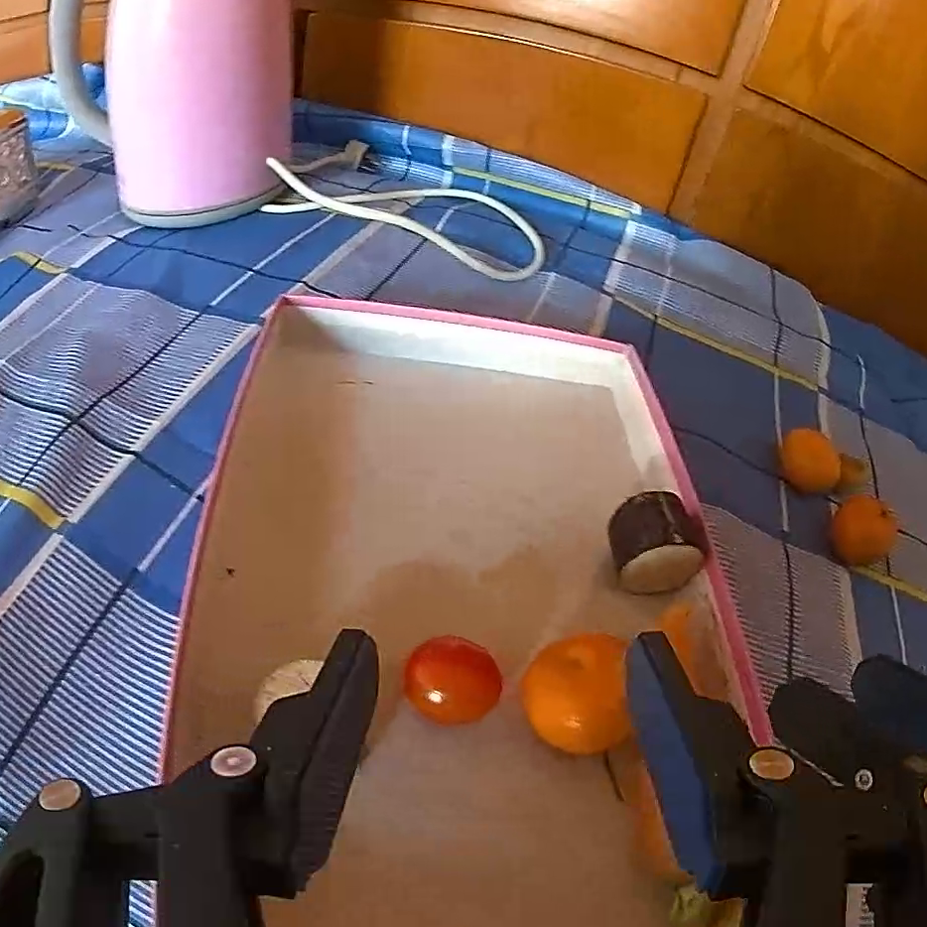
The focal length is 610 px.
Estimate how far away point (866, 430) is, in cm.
38.6
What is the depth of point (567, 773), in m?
0.188
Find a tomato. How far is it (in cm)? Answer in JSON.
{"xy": [452, 676], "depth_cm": 17.9}
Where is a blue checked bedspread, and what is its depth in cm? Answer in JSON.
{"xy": [5, 626], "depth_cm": 16.5}
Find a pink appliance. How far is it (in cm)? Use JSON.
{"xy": [193, 125], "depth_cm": 32.3}
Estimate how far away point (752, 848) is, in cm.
6.4
